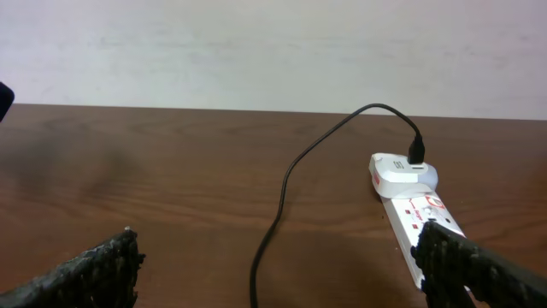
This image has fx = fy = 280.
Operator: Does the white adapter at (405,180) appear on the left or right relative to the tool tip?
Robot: Right.
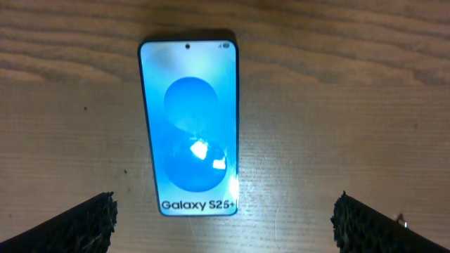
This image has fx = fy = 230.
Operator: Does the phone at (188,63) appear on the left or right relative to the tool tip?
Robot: Left.
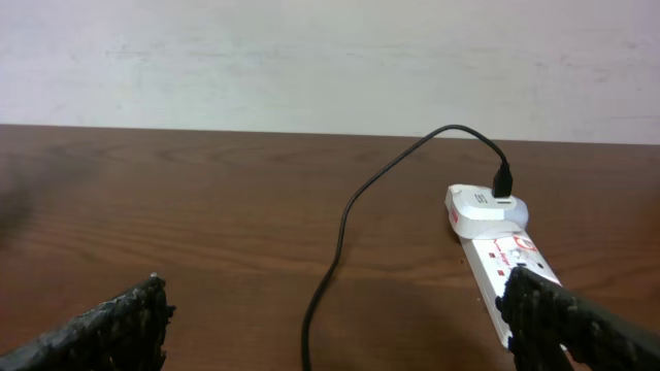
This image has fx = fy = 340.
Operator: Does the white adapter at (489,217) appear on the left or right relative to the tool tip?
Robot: Right.
